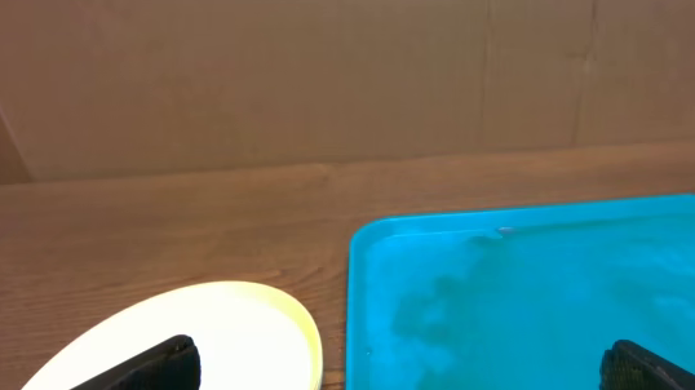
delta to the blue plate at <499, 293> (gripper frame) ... right 3.2 inches, then down 5.7 inches, then forward 8.5 inches
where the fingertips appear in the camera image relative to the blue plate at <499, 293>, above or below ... below
